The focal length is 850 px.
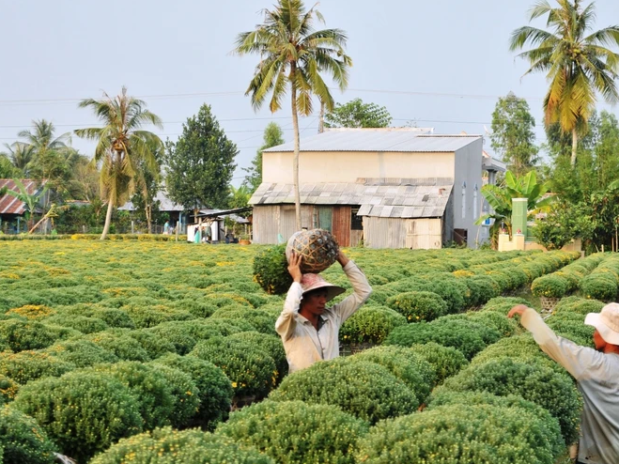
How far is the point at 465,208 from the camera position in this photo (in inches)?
2054

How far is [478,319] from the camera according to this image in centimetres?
1119

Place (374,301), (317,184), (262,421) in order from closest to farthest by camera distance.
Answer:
(262,421)
(374,301)
(317,184)

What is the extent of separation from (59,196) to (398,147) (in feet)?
111

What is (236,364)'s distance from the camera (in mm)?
7990

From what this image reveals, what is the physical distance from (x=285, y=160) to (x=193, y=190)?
2054 centimetres

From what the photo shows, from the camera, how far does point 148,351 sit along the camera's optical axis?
354 inches

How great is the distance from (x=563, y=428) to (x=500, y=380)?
0.55 meters

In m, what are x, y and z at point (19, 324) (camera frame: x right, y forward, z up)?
(-3.36, 9.85, -1.07)

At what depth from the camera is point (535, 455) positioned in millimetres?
4689

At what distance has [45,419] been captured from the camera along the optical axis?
5633 millimetres

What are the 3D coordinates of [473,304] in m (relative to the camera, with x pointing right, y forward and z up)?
(3.41, 17.59, -1.51)

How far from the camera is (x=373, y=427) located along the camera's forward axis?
4.75m

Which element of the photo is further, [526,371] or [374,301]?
[374,301]

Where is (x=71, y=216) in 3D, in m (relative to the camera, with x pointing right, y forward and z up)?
(-19.38, 69.59, 1.26)

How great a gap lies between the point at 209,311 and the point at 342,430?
27.0 feet

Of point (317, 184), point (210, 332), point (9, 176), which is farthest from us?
point (9, 176)

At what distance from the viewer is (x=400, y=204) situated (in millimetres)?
46476

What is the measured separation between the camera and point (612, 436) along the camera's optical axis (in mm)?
5961

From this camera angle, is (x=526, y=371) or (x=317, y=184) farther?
(x=317, y=184)

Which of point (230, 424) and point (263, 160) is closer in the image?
point (230, 424)

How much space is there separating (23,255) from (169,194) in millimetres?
39865

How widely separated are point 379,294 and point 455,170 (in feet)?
117
